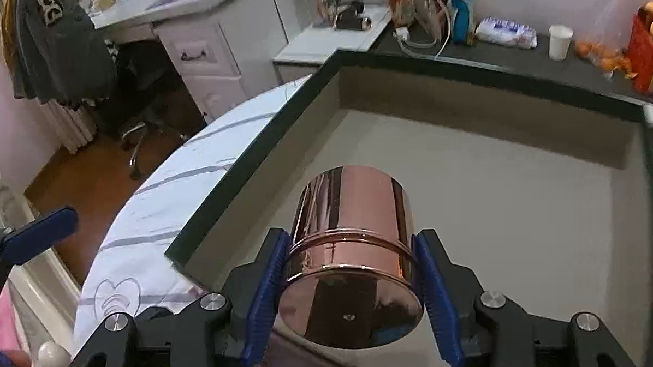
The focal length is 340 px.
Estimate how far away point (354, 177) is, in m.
0.125
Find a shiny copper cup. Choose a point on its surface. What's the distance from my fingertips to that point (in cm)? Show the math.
Where the fingertips would meet: pixel (353, 246), depth: about 12.9 cm
Shiny copper cup: pixel (351, 271), depth: about 8.8 cm
Forward = object depth - fingertip depth = 8.8 - 12.9 = -4.1 cm
Right of the fingertips: about -0.1 cm
Down from the fingertips: about -0.4 cm
Distance = sqrt(forward^2 + right^2 + down^2) = sqrt((-4.1)^2 + (-0.1)^2 + (-0.4)^2) = 4.1 cm
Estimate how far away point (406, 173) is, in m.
0.258
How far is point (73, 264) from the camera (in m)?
1.078
